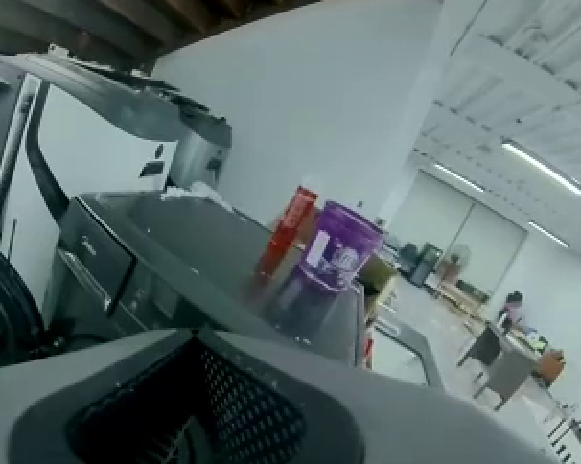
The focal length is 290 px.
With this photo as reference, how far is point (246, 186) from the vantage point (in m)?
1.860

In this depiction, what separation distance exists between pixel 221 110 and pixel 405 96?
114.7cm

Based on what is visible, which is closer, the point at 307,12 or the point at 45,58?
the point at 45,58

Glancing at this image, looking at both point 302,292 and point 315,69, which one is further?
point 315,69

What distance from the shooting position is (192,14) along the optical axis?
138.5cm

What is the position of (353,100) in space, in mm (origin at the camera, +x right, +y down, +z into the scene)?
(403, -756, 1654)

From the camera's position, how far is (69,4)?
38.20 inches

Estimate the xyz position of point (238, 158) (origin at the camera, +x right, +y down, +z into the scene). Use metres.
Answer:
(-0.323, -0.479, 1.820)

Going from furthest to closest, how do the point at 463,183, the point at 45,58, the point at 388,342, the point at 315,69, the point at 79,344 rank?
1. the point at 463,183
2. the point at 315,69
3. the point at 388,342
4. the point at 45,58
5. the point at 79,344

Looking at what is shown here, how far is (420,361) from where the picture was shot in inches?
54.70

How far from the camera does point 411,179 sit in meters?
6.167

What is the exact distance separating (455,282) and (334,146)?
5984 mm

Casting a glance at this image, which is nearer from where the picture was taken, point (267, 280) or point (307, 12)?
point (267, 280)

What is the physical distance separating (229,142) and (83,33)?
1.116 m

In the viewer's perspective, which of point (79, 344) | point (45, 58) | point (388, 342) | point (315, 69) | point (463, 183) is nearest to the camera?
point (79, 344)

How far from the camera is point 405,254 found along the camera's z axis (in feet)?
21.379

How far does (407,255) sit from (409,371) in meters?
5.680

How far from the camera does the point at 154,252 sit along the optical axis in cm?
43.5

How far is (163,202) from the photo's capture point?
2.126ft

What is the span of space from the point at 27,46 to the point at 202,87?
1251mm

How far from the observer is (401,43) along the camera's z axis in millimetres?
1527

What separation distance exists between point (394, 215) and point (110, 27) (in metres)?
6.147

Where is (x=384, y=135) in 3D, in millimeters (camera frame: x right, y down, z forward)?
(573, -551, 1699)
